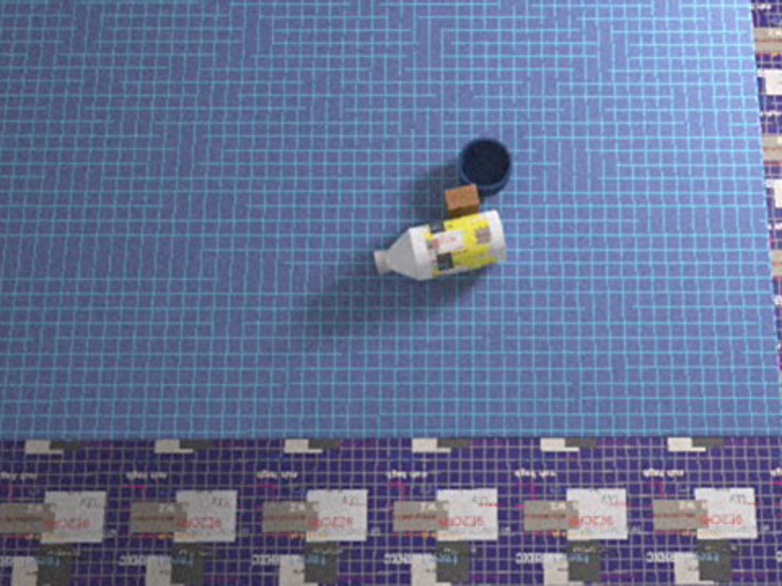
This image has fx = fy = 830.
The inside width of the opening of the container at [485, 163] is 6.6 centimetres.
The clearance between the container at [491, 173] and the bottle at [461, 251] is 3.1 centimetres.
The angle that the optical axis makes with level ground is 78°.
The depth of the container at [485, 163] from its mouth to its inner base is 3.3 centimetres.
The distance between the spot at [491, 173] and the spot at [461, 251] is 14.7 centimetres.
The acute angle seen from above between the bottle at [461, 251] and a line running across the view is 12°.
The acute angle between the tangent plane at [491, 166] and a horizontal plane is 0°.
